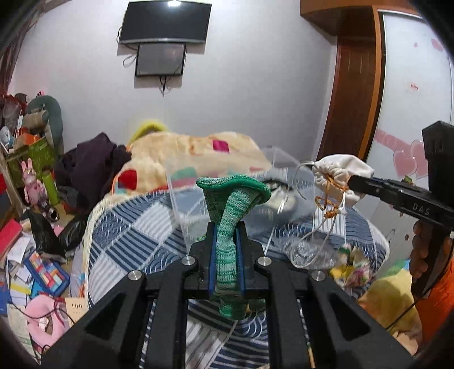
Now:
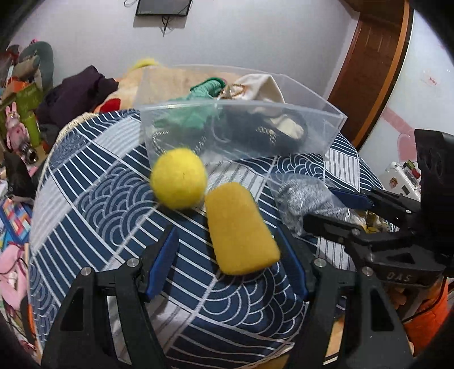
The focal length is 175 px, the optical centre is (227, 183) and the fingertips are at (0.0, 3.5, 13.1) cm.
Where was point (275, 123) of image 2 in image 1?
[271, 202]
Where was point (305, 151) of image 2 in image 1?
[297, 216]
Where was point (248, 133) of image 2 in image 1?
[252, 219]
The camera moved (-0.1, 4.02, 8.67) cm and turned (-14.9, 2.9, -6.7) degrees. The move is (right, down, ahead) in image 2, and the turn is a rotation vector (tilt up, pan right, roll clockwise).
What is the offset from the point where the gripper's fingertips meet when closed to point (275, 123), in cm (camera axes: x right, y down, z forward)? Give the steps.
In image 1: (271, 202)
Lens distortion: too large to triangulate
Estimated depth ≈ 16.6 cm
Right of the camera ≈ 4.9 cm
Down from the camera ≈ -6.1 cm
From the fingertips = (right, down, depth) − fingertips = (4.9, -6.1, 16.6) − (0.0, 3.5, 13.1) = (4.9, -9.6, 3.5) cm
Between the fingers? no
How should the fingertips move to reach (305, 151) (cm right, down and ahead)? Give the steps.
In image 1: (297, 216)
Lens distortion: too large to triangulate
Estimated depth ≈ 22.6 cm
Right of the camera ≈ 11.0 cm
Down from the camera ≈ -4.5 cm
From the fingertips = (right, down, depth) − fingertips = (11.0, -4.5, 22.6) − (0.0, 3.5, 13.1) = (11.0, -8.0, 9.5) cm
Between the fingers? no
